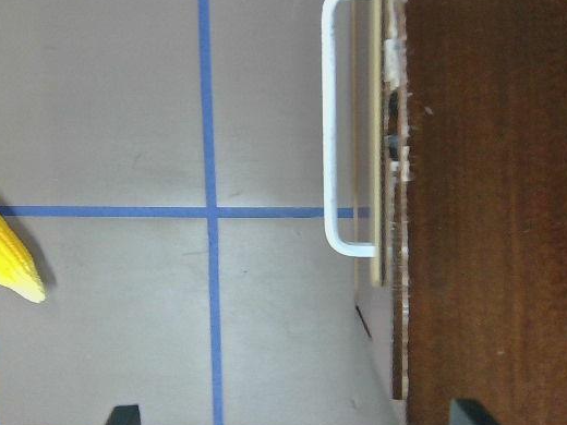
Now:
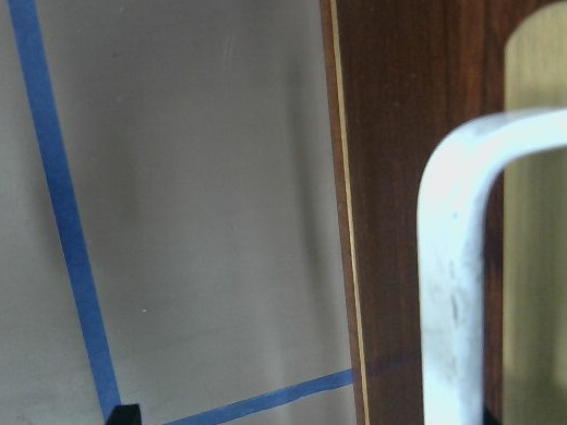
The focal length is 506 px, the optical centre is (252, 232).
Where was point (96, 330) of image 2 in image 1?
[211, 143]
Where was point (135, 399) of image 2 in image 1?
[224, 187]
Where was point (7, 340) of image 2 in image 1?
[170, 138]
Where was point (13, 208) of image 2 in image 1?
[185, 72]
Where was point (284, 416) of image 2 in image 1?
[305, 225]
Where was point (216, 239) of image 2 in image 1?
[280, 106]
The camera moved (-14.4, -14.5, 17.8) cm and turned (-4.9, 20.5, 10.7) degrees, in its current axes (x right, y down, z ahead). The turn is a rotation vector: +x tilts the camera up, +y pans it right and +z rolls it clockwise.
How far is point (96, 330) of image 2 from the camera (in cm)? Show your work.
Match in image 1: (211, 143)
Lens distortion: small
Corrected for the turn = (211, 143) rotated by (4.9, -20.5, -10.7) degrees = (-11, 114)
Disparity in y = 114 - 330 = -216 px
Pixels from centre = 114 - 232 = -118 px
Depth = (focal length * move down - pixels from centre * move ahead) / disparity = (506 * (-14.5) - (-118) * 17.8) / (-216) = (-7337 - (-2100.4)) / (-216) = -5236.6 / (-216) = 24.2 cm
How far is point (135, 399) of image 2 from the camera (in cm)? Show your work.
Match in image 1: (224, 187)
Lens distortion: small
Corrected for the turn = (224, 187) rotated by (4.9, -20.5, -10.7) degrees = (16, 161)
Disparity in y = 161 - 399 = -238 px
Pixels from centre = 161 - 232 = -71 px
Depth = (focal length * move down - pixels from centre * move ahead) / disparity = (506 * (-14.5) - (-71) * 17.8) / (-238) = (-7337 - (-1263.8)) / (-238) = -6073.2 / (-238) = 25.5 cm
